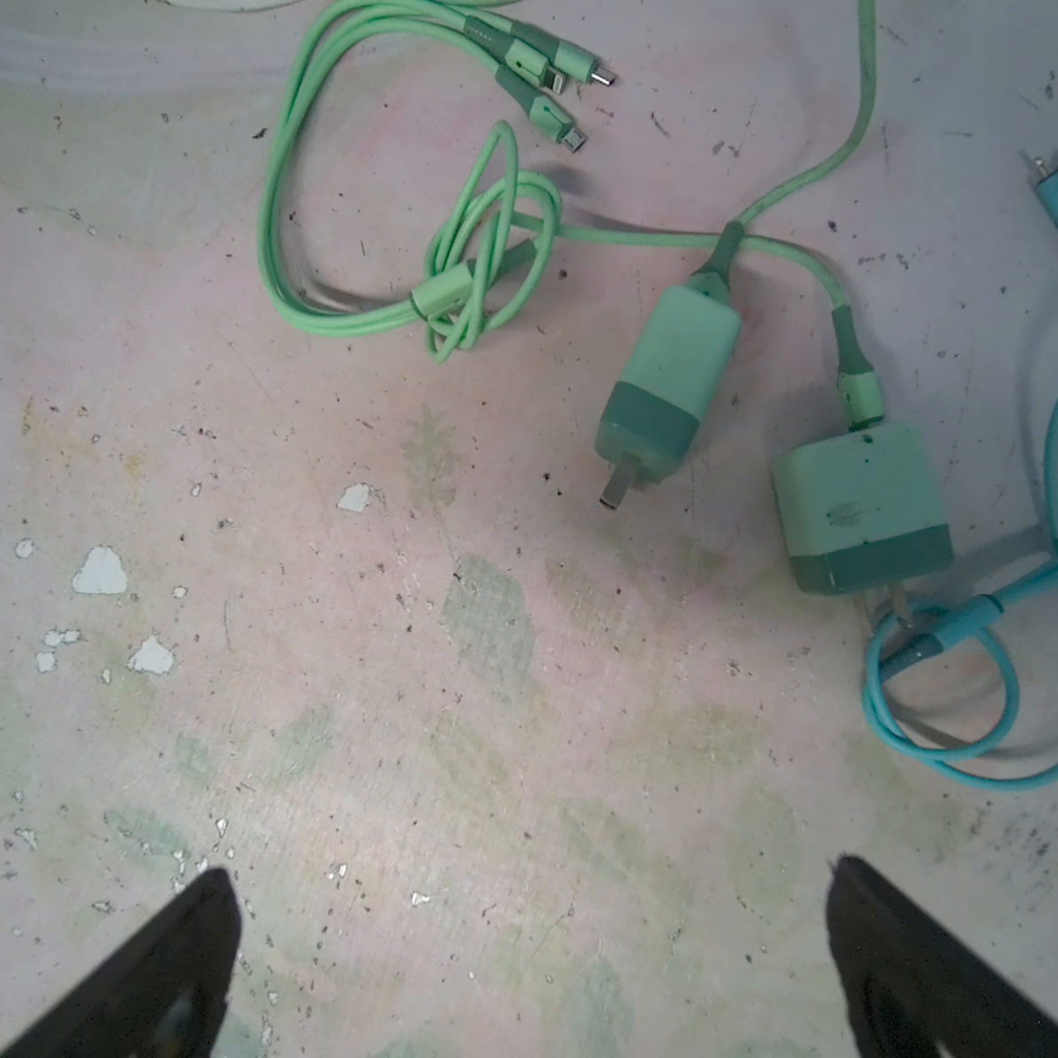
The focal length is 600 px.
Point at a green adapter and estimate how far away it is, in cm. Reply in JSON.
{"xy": [682, 350], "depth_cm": 17.1}
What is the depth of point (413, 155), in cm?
21.7
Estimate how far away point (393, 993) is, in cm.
21.5
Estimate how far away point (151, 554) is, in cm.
22.1
